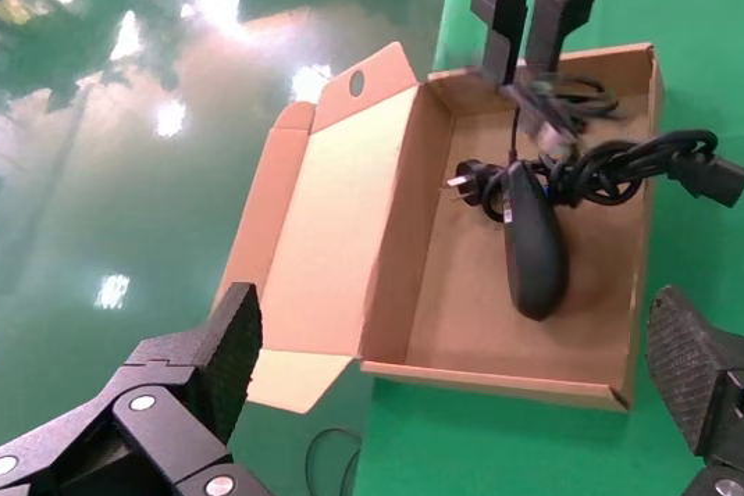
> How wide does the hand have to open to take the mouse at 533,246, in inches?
About 1.4 in
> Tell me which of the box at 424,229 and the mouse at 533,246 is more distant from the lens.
The box
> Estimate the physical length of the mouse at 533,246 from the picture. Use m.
About 0.094 m
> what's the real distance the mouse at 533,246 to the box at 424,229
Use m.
About 0.126 m
